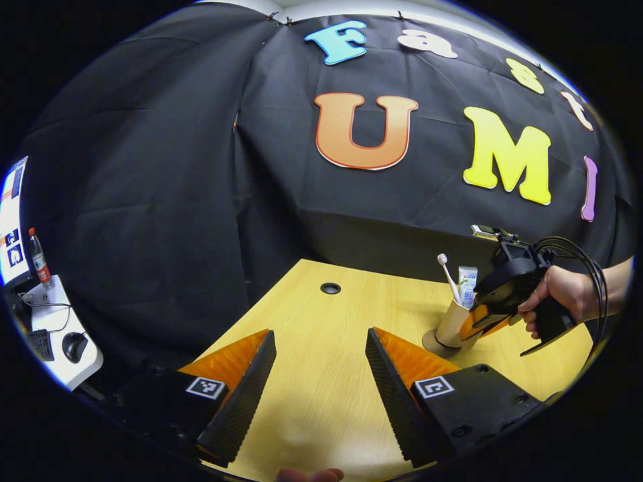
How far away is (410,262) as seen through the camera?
1.745 ft

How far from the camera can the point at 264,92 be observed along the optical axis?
1.514ft

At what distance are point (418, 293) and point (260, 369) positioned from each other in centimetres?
49.4

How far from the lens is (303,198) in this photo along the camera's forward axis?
1.813 feet

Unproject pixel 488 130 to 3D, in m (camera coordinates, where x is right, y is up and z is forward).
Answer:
(0.418, 0.322, 0.345)

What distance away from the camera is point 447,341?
11.70 inches

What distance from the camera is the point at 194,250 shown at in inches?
21.40

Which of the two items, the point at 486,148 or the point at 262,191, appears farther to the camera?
the point at 262,191

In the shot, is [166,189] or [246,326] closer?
[246,326]

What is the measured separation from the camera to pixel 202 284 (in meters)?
0.584

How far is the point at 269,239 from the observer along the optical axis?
0.629m

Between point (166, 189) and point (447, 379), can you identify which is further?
point (166, 189)

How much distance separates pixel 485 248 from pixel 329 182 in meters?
0.461

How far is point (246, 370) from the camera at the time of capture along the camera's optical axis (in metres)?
0.087

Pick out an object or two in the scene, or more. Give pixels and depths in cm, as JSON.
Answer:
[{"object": "cream cup", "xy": [451, 323], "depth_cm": 29.4}, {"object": "round brown coaster", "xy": [434, 344], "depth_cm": 31.4}]

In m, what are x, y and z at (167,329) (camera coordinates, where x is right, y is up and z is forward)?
(-0.500, -0.316, 0.501)

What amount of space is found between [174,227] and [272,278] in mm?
359

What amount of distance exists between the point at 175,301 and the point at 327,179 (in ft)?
1.968
